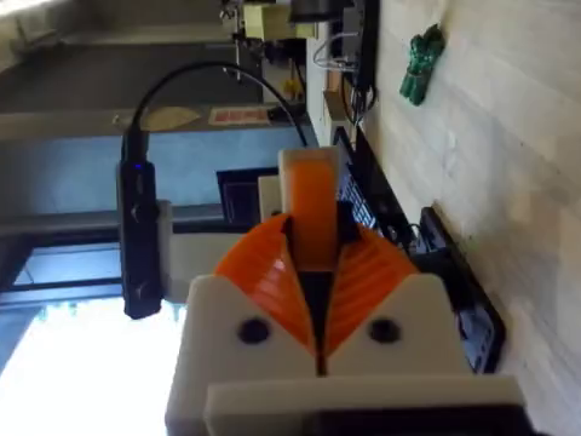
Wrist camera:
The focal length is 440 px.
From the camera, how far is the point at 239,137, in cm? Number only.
380.1
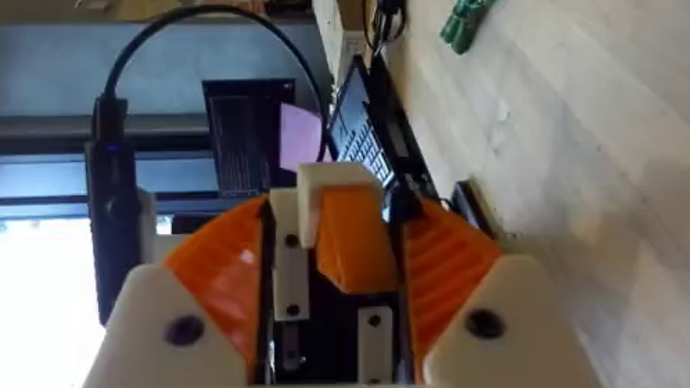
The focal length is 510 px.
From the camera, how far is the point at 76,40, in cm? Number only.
308.2
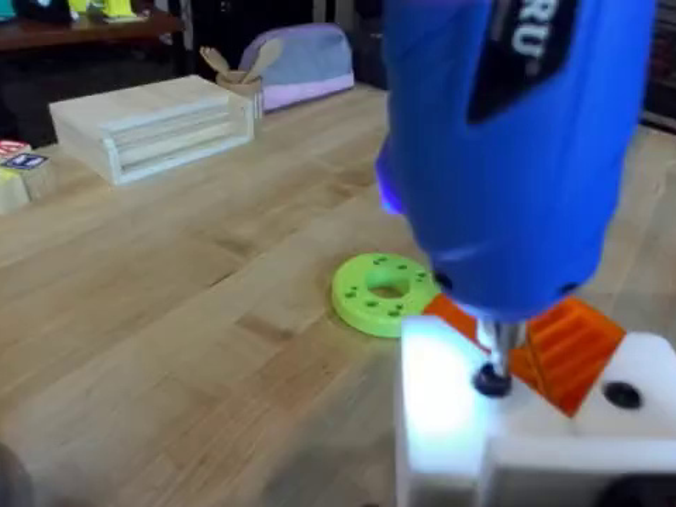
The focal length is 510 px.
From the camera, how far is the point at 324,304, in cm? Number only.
42.8
